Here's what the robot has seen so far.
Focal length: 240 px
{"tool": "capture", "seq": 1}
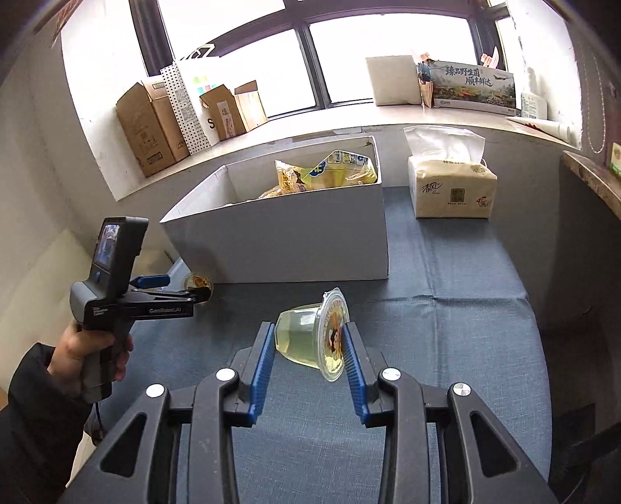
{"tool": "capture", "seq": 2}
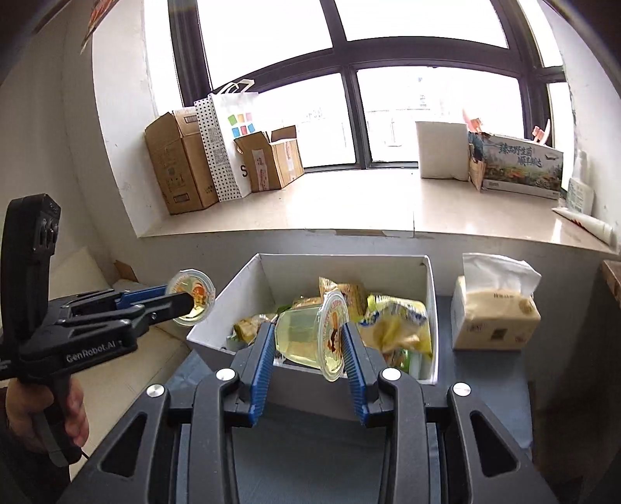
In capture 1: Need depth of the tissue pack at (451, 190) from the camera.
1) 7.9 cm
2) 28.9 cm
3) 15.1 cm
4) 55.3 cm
2
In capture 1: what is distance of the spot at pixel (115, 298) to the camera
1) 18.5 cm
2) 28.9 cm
1
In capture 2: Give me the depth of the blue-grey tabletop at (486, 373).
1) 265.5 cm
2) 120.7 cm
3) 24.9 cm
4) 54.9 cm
3
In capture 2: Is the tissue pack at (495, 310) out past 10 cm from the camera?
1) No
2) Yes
2
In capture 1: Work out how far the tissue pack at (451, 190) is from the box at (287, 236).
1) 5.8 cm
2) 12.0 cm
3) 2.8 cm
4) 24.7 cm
4
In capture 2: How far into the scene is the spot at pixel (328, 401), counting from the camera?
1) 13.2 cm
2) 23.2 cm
2
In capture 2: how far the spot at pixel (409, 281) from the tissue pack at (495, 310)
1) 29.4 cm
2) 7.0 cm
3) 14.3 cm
3
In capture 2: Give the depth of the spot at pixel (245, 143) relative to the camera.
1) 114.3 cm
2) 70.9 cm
2
